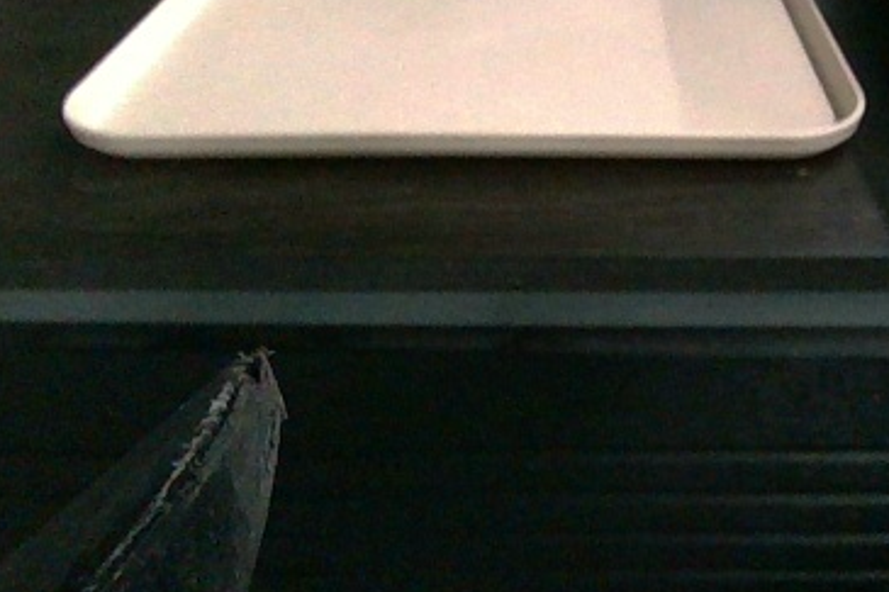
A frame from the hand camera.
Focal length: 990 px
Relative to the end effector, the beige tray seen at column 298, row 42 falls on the left.
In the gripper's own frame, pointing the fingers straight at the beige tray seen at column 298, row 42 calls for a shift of 13.8 cm to the left and 11.3 cm down.
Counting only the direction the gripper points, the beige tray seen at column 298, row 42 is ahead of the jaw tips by 34.3 cm.
